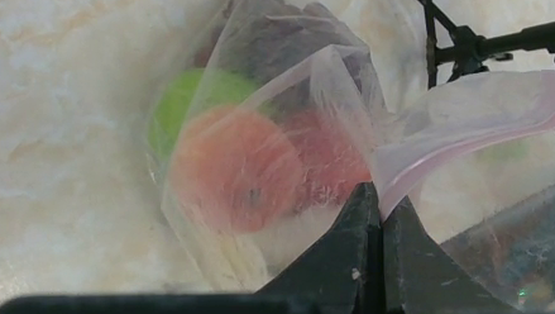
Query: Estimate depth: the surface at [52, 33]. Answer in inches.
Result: 14.5 in.
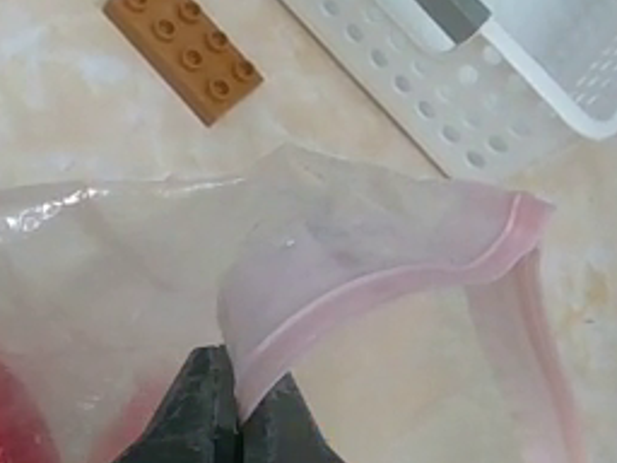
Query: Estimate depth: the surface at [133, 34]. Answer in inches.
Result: 16.2 in.
